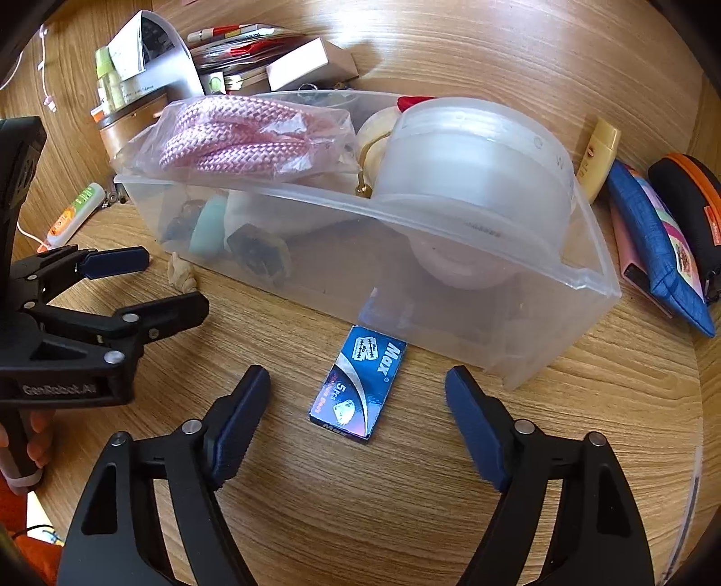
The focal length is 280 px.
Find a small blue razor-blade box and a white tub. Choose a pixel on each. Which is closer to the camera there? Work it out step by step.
Small blue razor-blade box: at (361, 379), depth ≈ 11.6 cm
White tub: at (473, 180), depth ≈ 6.0 cm
Depths: 6.0 < 11.6
Closer: white tub
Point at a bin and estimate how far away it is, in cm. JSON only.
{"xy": [316, 199], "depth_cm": 7.8}
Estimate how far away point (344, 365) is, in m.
0.119
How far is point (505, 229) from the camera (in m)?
0.063
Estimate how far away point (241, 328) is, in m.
0.139
